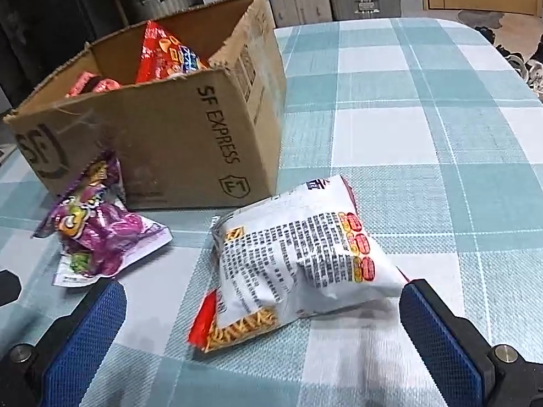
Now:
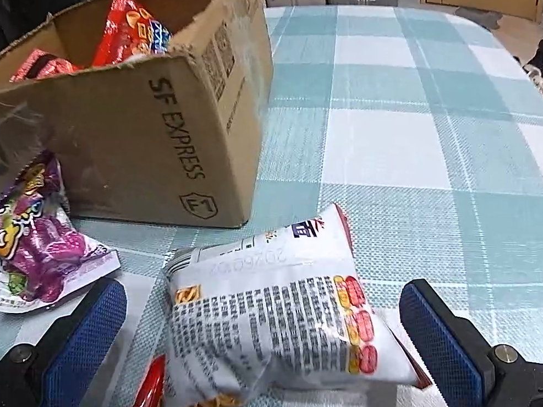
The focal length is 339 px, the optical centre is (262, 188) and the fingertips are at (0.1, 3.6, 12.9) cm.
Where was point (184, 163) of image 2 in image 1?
[223, 150]
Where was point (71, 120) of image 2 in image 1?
[129, 124]
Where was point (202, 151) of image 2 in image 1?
[237, 140]
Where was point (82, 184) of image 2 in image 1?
[136, 178]
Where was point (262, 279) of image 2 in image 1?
[287, 217]
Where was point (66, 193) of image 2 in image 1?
[124, 185]
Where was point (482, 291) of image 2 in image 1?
[467, 238]
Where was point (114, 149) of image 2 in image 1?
[166, 144]
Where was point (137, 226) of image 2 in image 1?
[182, 212]
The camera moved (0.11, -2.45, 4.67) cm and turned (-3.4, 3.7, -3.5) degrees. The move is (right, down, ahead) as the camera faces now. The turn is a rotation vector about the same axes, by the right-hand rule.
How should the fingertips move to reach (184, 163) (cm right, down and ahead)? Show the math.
Match in image 1: (223, 150)
Lens distortion: small
With the camera's turn undone = (223, 150) rotated by (3.4, -3.7, 3.5) degrees = (203, 126)
Disparity in y = 126 - 163 = -37 px
Pixels from centre = 126 - 188 = -62 px
Depth = (focal length * move down - pixels from centre * move ahead) / disparity = (339 * (-2.45) - (-62) * 4.67) / (-37) = (-830.55 - (-289.54)) / (-37) = -541.01 / (-37) = 14.6 cm
Right of the camera = (x - centre x) * depth / focal length = (184 - 262) * 14.6 / 339 = -3.4 cm
Down from the camera = (y - centre y) * depth / focal length = (163 - 188) * 14.6 / 339 = -1.1 cm
Offset = (right, down, depth) - fingertips = (-3.4, -1.1, 14.6) - (0.1, 3.6, 12.9) = (-3.5, -4.7, 1.7) cm
If I closed now, would that point be between the fingertips? no
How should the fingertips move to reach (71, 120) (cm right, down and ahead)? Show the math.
Match in image 1: (129, 124)
Lens distortion: too large to triangulate
Estimated depth: about 14.0 cm
Right of the camera: about -9.1 cm
Down from the camera: about -3.2 cm
Offset = (right, down, depth) - fingertips = (-9.1, -3.2, 14.0) - (0.1, 3.6, 12.9) = (-9.2, -6.8, 1.1) cm
If I closed now, would that point be between the fingertips? no
